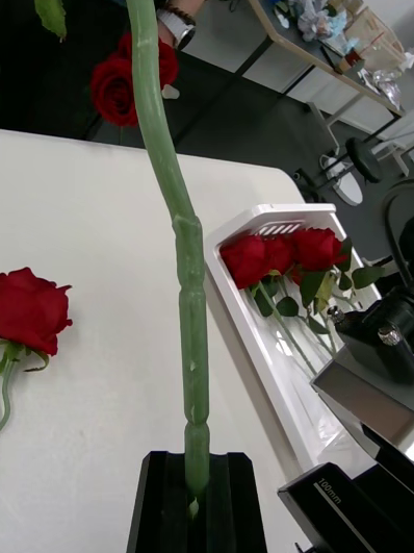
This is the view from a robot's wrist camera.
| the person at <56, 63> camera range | 61.4 cm |
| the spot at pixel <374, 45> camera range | 225.2 cm |
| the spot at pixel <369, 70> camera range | 247.9 cm |
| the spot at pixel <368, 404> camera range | 10.3 cm |
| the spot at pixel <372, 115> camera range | 417.3 cm |
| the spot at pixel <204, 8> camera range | 234.0 cm |
